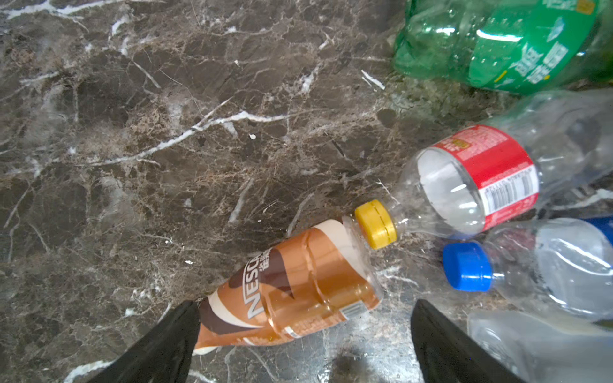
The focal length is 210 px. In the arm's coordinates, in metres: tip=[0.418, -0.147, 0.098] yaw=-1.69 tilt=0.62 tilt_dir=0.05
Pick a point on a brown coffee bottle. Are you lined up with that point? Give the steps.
Brown coffee bottle: pixel (288, 285)
Going straight down, the gripper lands at: (308, 293)
Error right in the picture ≈ -0.012 m
Error up in the picture ≈ 0.004 m
Picture right, in the arm's axes = (cos(yaw), sin(yaw)) = (cos(-1.69), sin(-1.69)) = (-0.119, -0.993)
Picture up, in the arm's axes = (-sin(yaw), cos(yaw)) = (0.993, -0.119)
Move = error right * picture right + error up * picture up = -0.012 * (-0.119, -0.993) + 0.004 * (0.993, -0.119) = (0.005, 0.011) m
Goal = tip + move = (0.418, -0.147) + (0.005, 0.011) = (0.423, -0.136) m
Distance to move = sqrt(0.005^2 + 0.011^2) = 0.012 m
Lined up (within 0.02 m)? 0.012 < 0.02, so yes
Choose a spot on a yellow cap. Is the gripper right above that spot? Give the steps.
Yellow cap: pixel (376, 225)
Going straight down, the gripper lands at: (308, 293)
Error right in the picture ≈ 0.044 m
Error up in the picture ≈ 0.036 m
Picture right, in the arm's axes = (cos(yaw), sin(yaw)) = (cos(-1.69), sin(-1.69)) = (-0.119, -0.993)
Picture up, in the arm's axes = (-sin(yaw), cos(yaw)) = (0.993, -0.119)
Move = error right * picture right + error up * picture up = 0.044 * (-0.119, -0.993) + 0.036 * (0.993, -0.119) = (0.031, -0.048) m
Goal = tip + move = (0.418, -0.147) + (0.031, -0.048) = (0.449, -0.195) m
Distance to move = sqrt(0.031^2 + (-0.048)^2) = 0.057 m
Lined up (within 0.02 m)? 0.057 >= 0.02, so no
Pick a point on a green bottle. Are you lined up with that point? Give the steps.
Green bottle: pixel (503, 43)
Going straight down, the gripper lands at: (308, 293)
Error right in the picture ≈ 0.125 m
Error up in the picture ≈ 0.143 m
Picture right, in the arm's axes = (cos(yaw), sin(yaw)) = (cos(-1.69), sin(-1.69)) = (-0.119, -0.993)
Picture up, in the arm's axes = (-sin(yaw), cos(yaw)) = (0.993, -0.119)
Move = error right * picture right + error up * picture up = 0.125 * (-0.119, -0.993) + 0.143 * (0.993, -0.119) = (0.127, -0.141) m
Goal = tip + move = (0.418, -0.147) + (0.127, -0.141) = (0.545, -0.288) m
Distance to move = sqrt(0.127^2 + (-0.141)^2) = 0.190 m
Lined up (within 0.02 m)? 0.190 >= 0.02, so no
